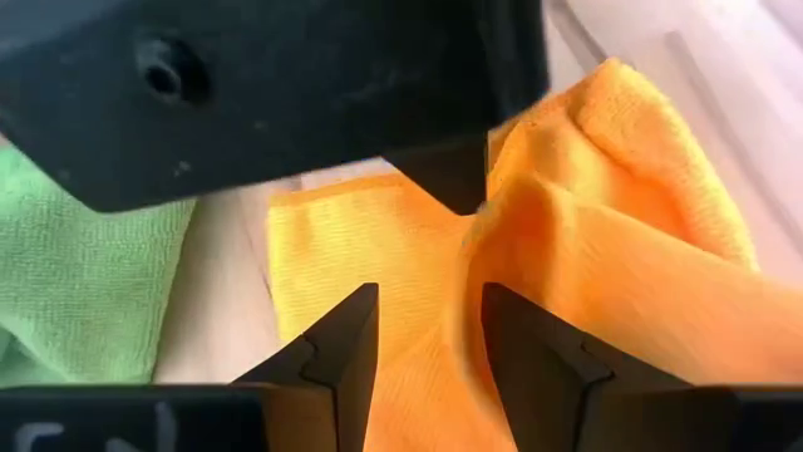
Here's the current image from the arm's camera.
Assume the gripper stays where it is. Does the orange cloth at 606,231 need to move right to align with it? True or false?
false
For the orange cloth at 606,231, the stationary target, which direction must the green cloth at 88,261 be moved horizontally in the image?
right
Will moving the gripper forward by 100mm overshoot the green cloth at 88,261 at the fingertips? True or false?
true
